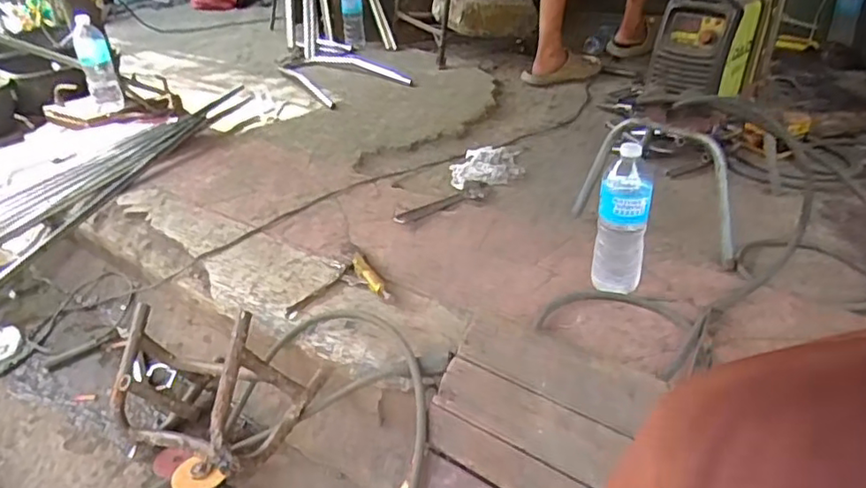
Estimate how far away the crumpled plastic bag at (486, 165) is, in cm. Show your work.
Edges: (450, 180), (525, 170)
Real size ~ 18.9 cm
Apparent size = sqrt((525 - 450)**2 + (180 - 170)**2) = 76 px
Focal length ~ 620 px
Depth = focal length * real size / apparent size = 620 * 18.9 / 76 = 154.2 cm
